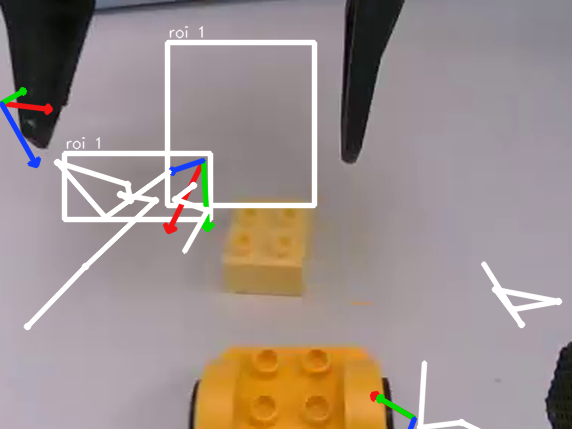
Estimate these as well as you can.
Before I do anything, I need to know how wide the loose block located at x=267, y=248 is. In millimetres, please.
32 mm

